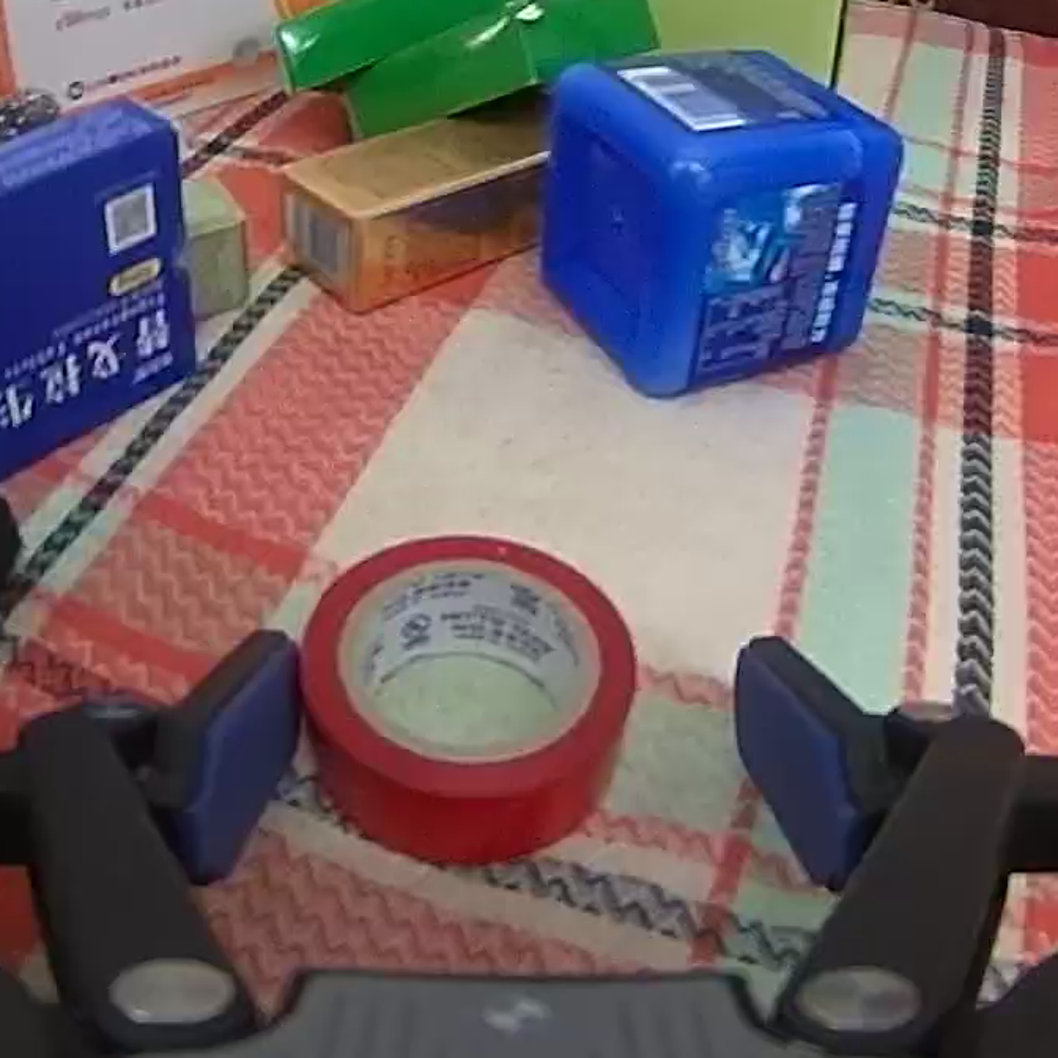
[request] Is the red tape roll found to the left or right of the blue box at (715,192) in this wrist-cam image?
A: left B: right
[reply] A: left
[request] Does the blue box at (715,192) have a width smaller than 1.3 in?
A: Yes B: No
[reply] B: No
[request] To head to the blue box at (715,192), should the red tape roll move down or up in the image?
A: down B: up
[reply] B: up
